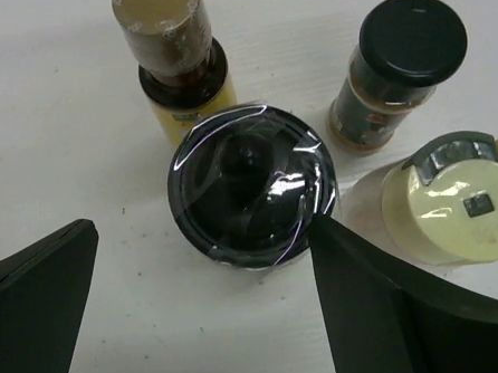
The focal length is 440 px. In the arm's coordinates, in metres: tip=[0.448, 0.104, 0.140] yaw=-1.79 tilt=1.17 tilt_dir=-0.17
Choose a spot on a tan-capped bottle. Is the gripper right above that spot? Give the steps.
Tan-capped bottle: pixel (170, 32)
Going straight down, the gripper lands at: (205, 230)
Error right in the image ~ -0.004 m
Error up in the image ~ 0.053 m
Image right, in the arm's axes = (cos(yaw), sin(yaw)) = (cos(-1.79), sin(-1.79)) = (-0.217, -0.976)
Image up, in the arm's axes = (-sin(yaw), cos(yaw)) = (0.976, -0.217)
Move = error right * image right + error up * image up = -0.004 * (-0.217, -0.976) + 0.053 * (0.976, -0.217) = (0.053, -0.008) m
New position = tip + move = (0.448, 0.104) + (0.053, -0.008) = (0.501, 0.096) m
Distance to move = sqrt(0.053**2 + (-0.008)**2) = 0.054 m
Lined up (within 0.02 m)? 0.054 >= 0.02, so no
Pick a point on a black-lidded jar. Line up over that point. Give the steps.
Black-lidded jar: pixel (250, 183)
Going straight down, the gripper lands at: (205, 230)
Error right in the image ~ 0.018 m
Error up in the image ~ 0.011 m
Image right, in the arm's axes = (cos(yaw), sin(yaw)) = (cos(-1.79), sin(-1.79)) = (-0.217, -0.976)
Image up, in the arm's axes = (-sin(yaw), cos(yaw)) = (0.976, -0.217)
Move = error right * image right + error up * image up = 0.018 * (-0.217, -0.976) + 0.011 * (0.976, -0.217) = (0.007, -0.020) m
New position = tip + move = (0.448, 0.104) + (0.007, -0.020) = (0.455, 0.084) m
Distance to move = sqrt(0.007**2 + (-0.020)**2) = 0.021 m
Lined up to begin with (within 0.02 m)? 0.021 >= 0.02, so no
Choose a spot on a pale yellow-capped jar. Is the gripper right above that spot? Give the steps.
Pale yellow-capped jar: pixel (460, 194)
Going straight down, the gripper lands at: (205, 230)
Error right in the image ~ 0.090 m
Error up in the image ~ 0.010 m
Image right, in the arm's axes = (cos(yaw), sin(yaw)) = (cos(-1.79), sin(-1.79)) = (-0.217, -0.976)
Image up, in the arm's axes = (-sin(yaw), cos(yaw)) = (0.976, -0.217)
Move = error right * image right + error up * image up = 0.090 * (-0.217, -0.976) + 0.010 * (0.976, -0.217) = (-0.010, -0.090) m
New position = tip + move = (0.448, 0.104) + (-0.010, -0.090) = (0.438, 0.014) m
Distance to move = sqrt((-0.010)**2 + (-0.090)**2) = 0.091 m
Lined up (within 0.02 m)? 0.091 >= 0.02, so no
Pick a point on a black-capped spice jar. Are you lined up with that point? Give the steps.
Black-capped spice jar: pixel (399, 66)
Going straight down, the gripper lands at: (205, 230)
Error right in the image ~ 0.077 m
Error up in the image ~ 0.061 m
Image right, in the arm's axes = (cos(yaw), sin(yaw)) = (cos(-1.79), sin(-1.79)) = (-0.217, -0.976)
Image up, in the arm's axes = (-sin(yaw), cos(yaw)) = (0.976, -0.217)
Move = error right * image right + error up * image up = 0.077 * (-0.217, -0.976) + 0.061 * (0.976, -0.217) = (0.043, -0.088) m
New position = tip + move = (0.448, 0.104) + (0.043, -0.088) = (0.491, 0.016) m
Distance to move = sqrt(0.043**2 + (-0.088)**2) = 0.098 m
Lined up (within 0.02 m)? 0.098 >= 0.02, so no
